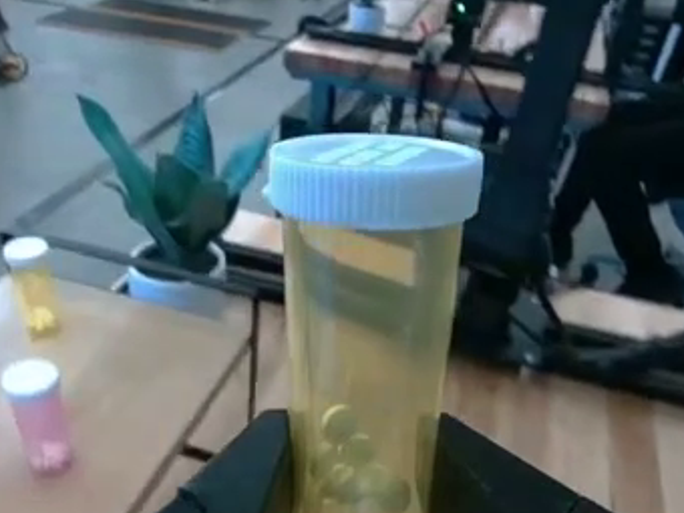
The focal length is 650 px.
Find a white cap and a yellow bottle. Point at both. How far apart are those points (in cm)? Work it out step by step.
White cap: at (351, 182), depth ≈ 7.8 cm
Yellow bottle: at (25, 248), depth ≈ 41.4 cm
Offset across the image ≈ 18.9 cm
Depth offset = 41.4 - 7.8 = 33.6 cm
Straight-line distance = sqrt(offset across the image^2 + depth offset^2) = sqrt(18.9^2 + 33.6^2) = 38.6 cm
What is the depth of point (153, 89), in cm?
371.2
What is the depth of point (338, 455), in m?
0.094
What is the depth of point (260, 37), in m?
4.691
